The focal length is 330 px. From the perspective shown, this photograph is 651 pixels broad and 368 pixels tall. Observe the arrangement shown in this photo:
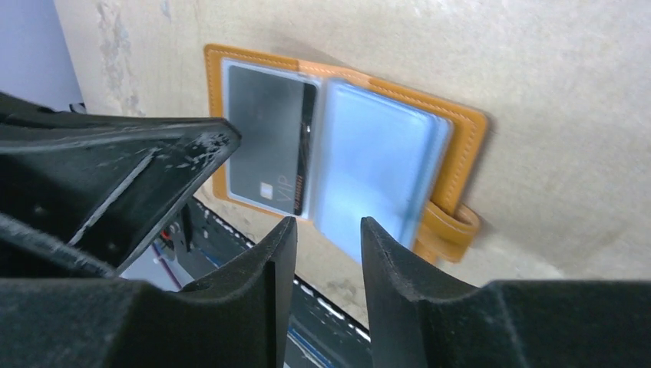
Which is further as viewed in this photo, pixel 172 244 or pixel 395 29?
pixel 172 244

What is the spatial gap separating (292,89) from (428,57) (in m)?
0.071

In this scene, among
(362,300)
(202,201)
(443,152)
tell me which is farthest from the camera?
(202,201)

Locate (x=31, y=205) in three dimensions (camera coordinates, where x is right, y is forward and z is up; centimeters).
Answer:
(-11.8, 13.0, -0.6)

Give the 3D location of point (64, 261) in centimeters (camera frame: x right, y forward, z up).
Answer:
(-10.9, 13.4, -2.9)

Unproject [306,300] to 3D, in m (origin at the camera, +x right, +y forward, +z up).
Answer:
(-0.020, 0.267, -0.089)

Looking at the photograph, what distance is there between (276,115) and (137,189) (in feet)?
0.262

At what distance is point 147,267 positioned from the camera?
1.749 feet

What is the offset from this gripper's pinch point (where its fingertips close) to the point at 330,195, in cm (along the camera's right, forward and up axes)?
(0.1, 4.3, 1.2)

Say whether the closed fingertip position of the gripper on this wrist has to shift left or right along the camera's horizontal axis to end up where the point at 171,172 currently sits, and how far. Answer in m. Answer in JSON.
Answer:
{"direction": "left", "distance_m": 0.068}

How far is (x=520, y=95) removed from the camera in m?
0.122

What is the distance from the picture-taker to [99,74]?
17.01 inches

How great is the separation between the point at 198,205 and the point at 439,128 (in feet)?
0.942

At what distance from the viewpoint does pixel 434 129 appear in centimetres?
13.3

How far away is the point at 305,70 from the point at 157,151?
0.268 ft

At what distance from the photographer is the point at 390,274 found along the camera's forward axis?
0.275 feet

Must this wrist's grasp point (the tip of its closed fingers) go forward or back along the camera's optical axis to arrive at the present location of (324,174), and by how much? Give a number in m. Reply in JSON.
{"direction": "forward", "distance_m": 0.041}

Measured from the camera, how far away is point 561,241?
5.09 inches

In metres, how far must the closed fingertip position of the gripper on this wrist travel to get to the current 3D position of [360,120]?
0.051

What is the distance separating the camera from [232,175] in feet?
0.711

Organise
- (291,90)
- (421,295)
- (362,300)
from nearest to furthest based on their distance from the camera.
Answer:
(421,295) < (291,90) < (362,300)

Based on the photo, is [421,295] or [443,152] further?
[443,152]

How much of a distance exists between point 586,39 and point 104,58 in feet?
1.562

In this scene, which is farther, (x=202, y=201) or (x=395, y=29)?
(x=202, y=201)

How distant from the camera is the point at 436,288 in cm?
7.1

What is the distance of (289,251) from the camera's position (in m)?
0.121

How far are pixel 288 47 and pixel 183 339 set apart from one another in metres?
0.179
